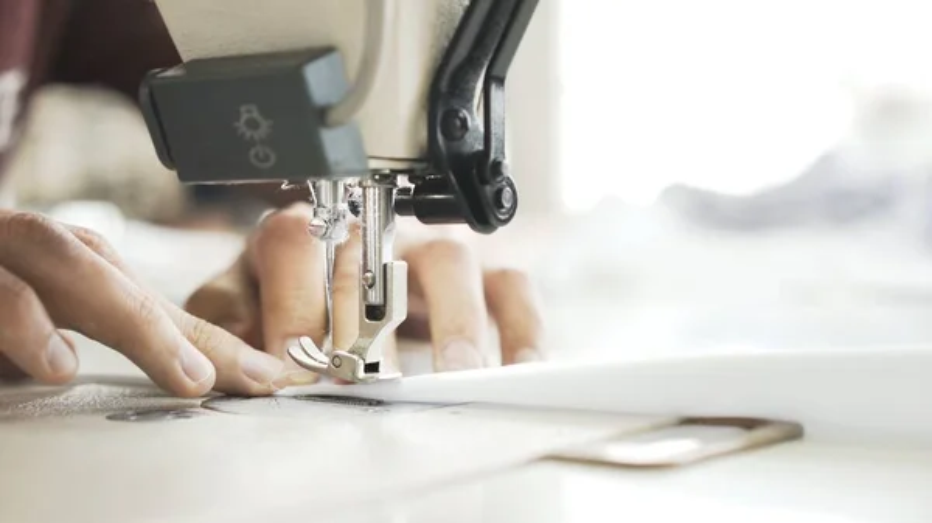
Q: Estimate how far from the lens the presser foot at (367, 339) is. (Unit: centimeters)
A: Around 43.7 centimeters.
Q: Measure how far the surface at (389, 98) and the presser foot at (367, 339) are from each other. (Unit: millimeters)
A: That's roughly 76 millimeters.
